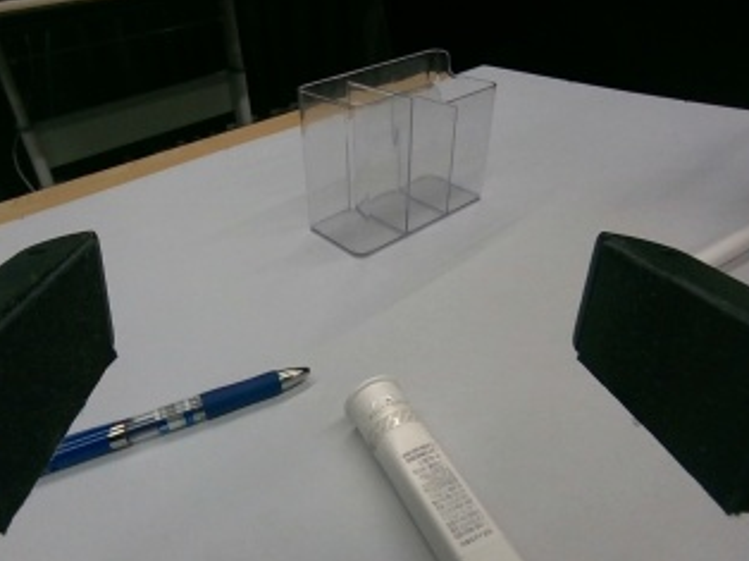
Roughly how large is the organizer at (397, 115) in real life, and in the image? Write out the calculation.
Actual span ≈ 12.2 cm
Opposite edges: (306, 160), (487, 145)
Apparent span = sqrt((487 - 306)^2 + (160 - 145)^2) = 182 px
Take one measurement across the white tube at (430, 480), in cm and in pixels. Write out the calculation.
Actual span ≈ 2.2 cm
Opposite edges: (404, 500), (452, 465)
Apparent span = sqrt((452 - 404)^2 + (500 - 465)^2) = 59 px
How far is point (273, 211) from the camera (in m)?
0.413
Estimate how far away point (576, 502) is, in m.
0.199
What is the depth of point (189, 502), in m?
0.213
